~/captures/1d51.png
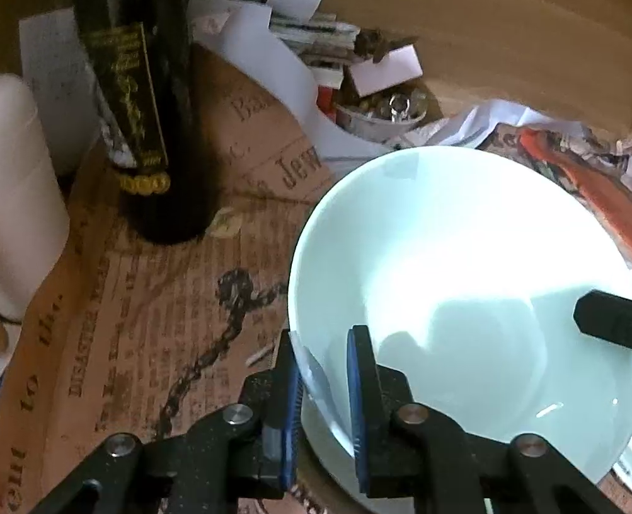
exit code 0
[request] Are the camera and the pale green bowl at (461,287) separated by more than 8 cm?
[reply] Yes.
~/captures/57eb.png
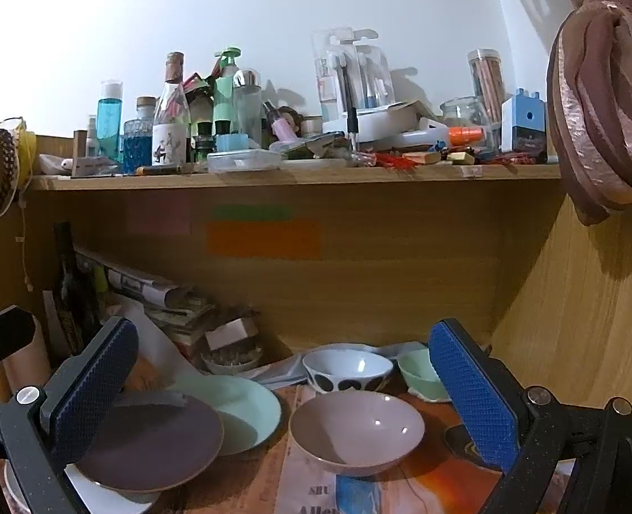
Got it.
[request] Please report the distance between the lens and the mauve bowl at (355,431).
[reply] Roughly 41.7 cm.
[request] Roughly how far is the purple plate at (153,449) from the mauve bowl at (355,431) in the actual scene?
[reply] ~25.5 cm
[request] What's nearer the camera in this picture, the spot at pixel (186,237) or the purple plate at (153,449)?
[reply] The purple plate at (153,449) sits closer.
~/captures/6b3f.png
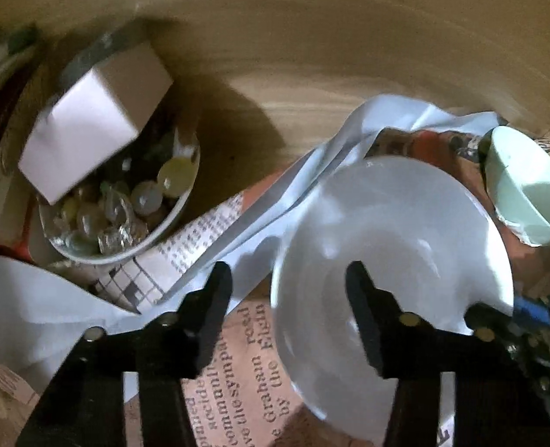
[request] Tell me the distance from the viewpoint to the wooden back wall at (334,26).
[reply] That's 11.8 cm.
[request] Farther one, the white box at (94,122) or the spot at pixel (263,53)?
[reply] That would be the spot at pixel (263,53).
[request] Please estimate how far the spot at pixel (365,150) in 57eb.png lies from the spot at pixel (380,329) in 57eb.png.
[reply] 34.7 cm
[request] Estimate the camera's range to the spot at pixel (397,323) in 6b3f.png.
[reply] Around 7.3 cm.
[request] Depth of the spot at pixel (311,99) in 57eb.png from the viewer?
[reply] Its depth is about 53.5 cm.
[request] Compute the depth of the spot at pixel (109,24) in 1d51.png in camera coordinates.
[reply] About 15.7 cm.
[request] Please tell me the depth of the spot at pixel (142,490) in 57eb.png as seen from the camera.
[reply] Estimated at 24.9 cm.
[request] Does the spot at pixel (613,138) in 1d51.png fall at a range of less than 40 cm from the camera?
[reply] No.
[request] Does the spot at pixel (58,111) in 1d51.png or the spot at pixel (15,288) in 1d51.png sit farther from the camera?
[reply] It would be the spot at pixel (58,111) in 1d51.png.
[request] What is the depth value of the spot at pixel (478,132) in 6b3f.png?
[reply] 18.8 cm from the camera.
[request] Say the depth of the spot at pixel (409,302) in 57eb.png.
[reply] Approximately 57.7 cm.
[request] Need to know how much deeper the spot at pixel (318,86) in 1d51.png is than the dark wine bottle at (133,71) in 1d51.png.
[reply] 13.2 cm, approximately.
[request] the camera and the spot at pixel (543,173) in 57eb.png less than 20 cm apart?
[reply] No.
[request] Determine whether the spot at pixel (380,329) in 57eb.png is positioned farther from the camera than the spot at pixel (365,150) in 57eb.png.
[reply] Yes.
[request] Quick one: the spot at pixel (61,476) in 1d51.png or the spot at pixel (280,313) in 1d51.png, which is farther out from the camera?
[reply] The farther one is the spot at pixel (280,313) in 1d51.png.
